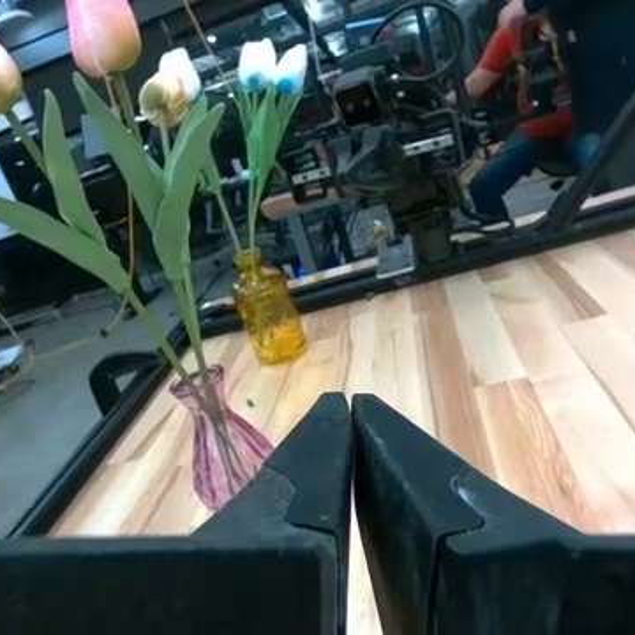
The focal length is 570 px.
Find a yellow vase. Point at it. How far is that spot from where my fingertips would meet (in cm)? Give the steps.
Where the fingertips would meet: at (348, 423), depth ≈ 11.0 cm
Yellow vase: at (263, 302), depth ≈ 63.4 cm
Ahead = object depth - fingertip depth = 63.4 - 11.0 = 52.4 cm
Right of the fingertips ≈ -4.5 cm
Down from the fingertips ≈ -4.2 cm
Straight-line distance = √(ahead² + right² + down²) = √(52.4² + (-4.5)² + (-4.2)²) = 52.8 cm
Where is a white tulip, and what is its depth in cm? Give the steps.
Location: (260, 55)
Edges: (257, 43), (257, 90)
Span in pixels = 90 - 43 = 47 px
Actual span ≈ 4.6 cm
Distance = focal length · actual span / span in pixels = 570 · 4.6 / 47 = 55.8 cm
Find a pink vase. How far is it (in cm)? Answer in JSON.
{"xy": [231, 447], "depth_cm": 37.6}
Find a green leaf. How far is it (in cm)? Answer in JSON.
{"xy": [4, 210], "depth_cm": 27.9}
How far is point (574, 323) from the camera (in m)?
0.514
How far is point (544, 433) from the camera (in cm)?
38.8
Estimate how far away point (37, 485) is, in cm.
257.0
